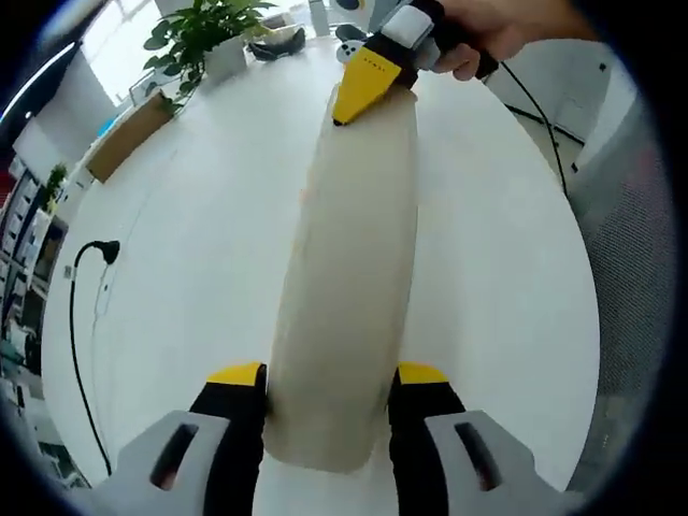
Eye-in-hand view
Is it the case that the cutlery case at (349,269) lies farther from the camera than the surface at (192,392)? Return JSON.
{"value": false}

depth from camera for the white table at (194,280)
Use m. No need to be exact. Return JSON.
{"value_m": 0.18}

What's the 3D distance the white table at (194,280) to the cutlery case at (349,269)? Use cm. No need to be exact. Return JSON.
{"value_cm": 17}

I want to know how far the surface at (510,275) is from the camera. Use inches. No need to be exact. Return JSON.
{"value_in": 6}

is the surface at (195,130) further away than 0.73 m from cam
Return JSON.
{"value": false}

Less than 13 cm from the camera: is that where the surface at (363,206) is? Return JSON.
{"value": true}

